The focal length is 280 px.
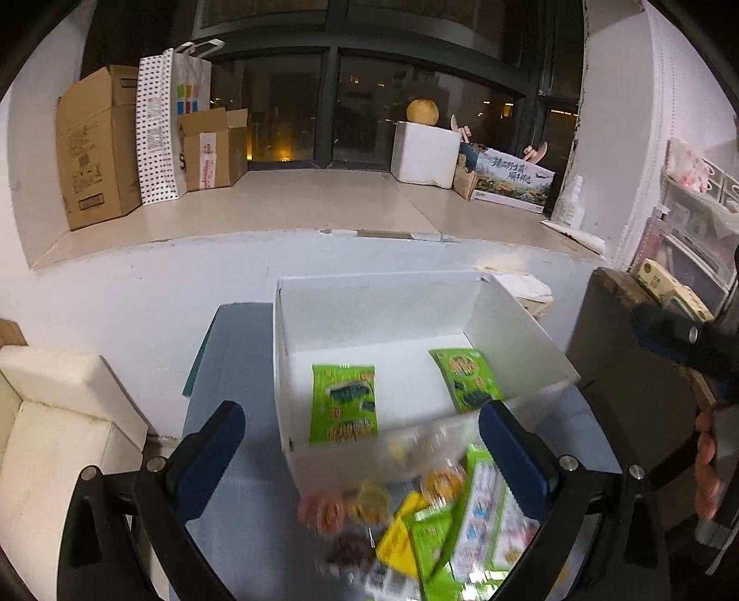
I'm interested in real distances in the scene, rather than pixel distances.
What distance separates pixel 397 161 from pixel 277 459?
77.9 centimetres

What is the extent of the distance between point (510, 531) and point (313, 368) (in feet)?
0.934

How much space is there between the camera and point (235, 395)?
31.4 centimetres

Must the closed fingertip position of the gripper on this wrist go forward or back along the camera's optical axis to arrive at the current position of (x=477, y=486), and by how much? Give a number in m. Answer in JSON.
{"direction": "forward", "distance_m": 0.076}

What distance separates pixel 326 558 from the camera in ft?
0.611

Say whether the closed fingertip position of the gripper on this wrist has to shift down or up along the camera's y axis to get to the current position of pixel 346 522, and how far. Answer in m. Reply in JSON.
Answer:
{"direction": "down", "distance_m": 0.150}

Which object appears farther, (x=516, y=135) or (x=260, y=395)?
(x=516, y=135)

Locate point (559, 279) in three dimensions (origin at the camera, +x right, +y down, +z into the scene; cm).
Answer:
(44.8, -9.1, 53.6)

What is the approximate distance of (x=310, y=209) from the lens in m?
0.477

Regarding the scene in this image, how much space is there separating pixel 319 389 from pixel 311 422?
45 mm

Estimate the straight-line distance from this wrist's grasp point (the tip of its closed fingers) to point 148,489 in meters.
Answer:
0.100

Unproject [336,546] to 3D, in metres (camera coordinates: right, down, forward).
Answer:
(-0.025, 0.202, 0.194)

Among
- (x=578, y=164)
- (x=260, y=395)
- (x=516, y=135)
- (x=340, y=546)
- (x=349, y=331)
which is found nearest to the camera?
(x=340, y=546)

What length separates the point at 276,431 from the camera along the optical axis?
28.6cm

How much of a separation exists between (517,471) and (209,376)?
36.3cm

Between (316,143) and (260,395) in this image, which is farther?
(316,143)

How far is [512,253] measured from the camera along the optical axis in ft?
1.559

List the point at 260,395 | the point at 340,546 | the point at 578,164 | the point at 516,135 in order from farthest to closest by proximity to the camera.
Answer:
1. the point at 516,135
2. the point at 578,164
3. the point at 260,395
4. the point at 340,546

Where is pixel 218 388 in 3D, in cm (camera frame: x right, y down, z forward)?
(-18.4, 8.6, 31.9)

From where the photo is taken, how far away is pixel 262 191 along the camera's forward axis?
1.859ft

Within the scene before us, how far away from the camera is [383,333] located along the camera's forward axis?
39.4cm

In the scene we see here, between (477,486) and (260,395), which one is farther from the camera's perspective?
(260,395)

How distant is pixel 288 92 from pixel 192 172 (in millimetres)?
396

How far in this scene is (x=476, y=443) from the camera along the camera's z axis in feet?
0.766

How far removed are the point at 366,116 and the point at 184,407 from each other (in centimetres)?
100.8

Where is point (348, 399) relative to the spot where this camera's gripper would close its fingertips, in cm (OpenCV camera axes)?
(-1.8, 5.5, 18.1)

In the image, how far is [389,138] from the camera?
79.4 centimetres
